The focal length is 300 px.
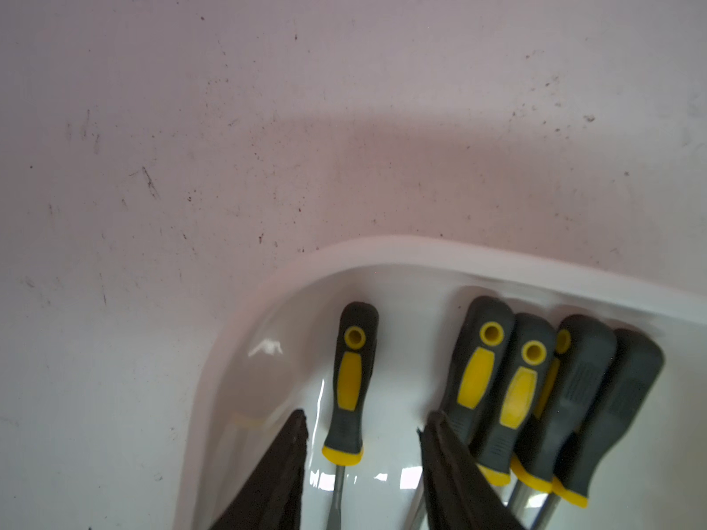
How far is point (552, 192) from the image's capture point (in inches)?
4.62

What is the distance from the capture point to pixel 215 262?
0.476ft

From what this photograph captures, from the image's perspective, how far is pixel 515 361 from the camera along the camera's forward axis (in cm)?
10.6

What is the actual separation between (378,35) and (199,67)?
0.086m

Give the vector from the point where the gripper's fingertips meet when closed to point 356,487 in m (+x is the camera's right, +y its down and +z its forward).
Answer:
(-0.002, 0.046, 0.040)

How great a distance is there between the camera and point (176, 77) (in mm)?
146

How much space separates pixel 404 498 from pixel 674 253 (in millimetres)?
146

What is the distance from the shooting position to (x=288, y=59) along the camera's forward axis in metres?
0.135

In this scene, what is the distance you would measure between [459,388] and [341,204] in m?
0.085

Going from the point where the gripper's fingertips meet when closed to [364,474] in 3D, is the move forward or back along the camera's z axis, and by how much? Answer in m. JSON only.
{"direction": "forward", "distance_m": 0.039}

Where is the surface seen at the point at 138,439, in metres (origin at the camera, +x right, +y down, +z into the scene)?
(-0.109, 0.084, 0.156)

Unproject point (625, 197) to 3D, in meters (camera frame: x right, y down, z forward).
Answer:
(0.108, -0.025, 0.113)

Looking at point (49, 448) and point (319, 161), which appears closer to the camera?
point (319, 161)

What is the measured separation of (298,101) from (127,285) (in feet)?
0.398

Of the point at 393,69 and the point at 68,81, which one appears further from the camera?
the point at 68,81

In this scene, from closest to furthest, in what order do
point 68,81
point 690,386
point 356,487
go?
point 690,386 → point 356,487 → point 68,81

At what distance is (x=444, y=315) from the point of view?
12.4cm

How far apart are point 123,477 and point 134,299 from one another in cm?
8.7

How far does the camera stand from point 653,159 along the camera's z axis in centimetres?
11.1

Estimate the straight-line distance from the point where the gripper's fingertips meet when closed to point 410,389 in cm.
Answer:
4.0

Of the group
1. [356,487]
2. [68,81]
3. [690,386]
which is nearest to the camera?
[690,386]

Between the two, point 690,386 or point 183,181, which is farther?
point 183,181

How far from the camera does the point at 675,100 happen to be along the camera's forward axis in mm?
109

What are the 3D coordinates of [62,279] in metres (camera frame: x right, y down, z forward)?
(-0.152, 0.007, 0.161)

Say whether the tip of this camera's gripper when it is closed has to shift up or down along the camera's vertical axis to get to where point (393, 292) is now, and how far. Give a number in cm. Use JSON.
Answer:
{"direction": "up", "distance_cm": 3.8}

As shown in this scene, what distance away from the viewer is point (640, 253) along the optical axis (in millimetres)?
113

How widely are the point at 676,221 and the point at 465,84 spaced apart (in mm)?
96
